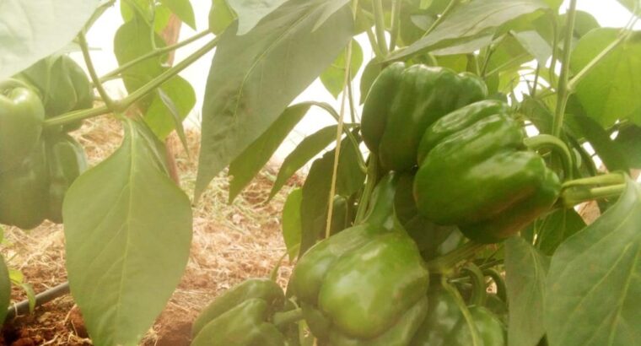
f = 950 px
The breadth of the pepper stem located at (592, 188) is about 0.5 inches.
The estimated depth of the pepper stem located at (592, 188) from the camera is 23.9 inches.
The green bell pepper located at (482, 175) measures 3.1 inches across.
Between the pepper stem located at (592, 188) and the green bell pepper located at (482, 175), the distance is 3.1 inches.
